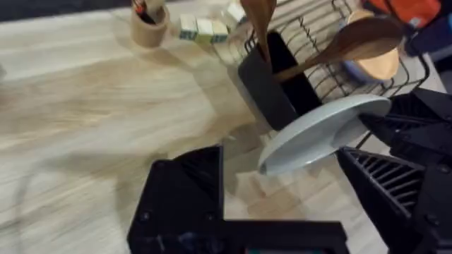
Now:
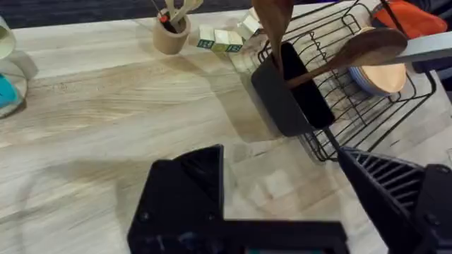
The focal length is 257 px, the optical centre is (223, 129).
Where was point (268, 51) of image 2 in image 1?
[254, 41]
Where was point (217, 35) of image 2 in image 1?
[200, 25]
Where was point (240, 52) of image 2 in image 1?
[226, 42]
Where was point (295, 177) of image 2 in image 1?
[287, 171]
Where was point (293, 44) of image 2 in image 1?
[281, 32]
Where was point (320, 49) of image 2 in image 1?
[310, 35]
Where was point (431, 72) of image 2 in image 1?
[424, 55]
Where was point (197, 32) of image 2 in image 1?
[178, 23]
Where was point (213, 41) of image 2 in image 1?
[196, 32]
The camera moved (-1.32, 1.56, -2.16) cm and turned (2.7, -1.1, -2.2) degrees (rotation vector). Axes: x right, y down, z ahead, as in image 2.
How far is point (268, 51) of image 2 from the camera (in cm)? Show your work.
In image 1: (254, 41)
Lens distortion: small
With the camera's turn undone = (254, 41) rotated by (-2.7, 1.1, 2.2) degrees = (262, 55)
Parallax in x = 262 - 268 = -6 px, too small to triangulate
Depth by eye: about 58.3 cm
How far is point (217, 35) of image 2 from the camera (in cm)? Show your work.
In image 1: (200, 25)
Lens distortion: small
With the camera's turn undone = (200, 25) rotated by (-2.7, 1.1, 2.2) degrees = (209, 38)
Parallax in x = 209 - 217 = -8 px, too small to triangulate
Depth by eye: about 50.6 cm
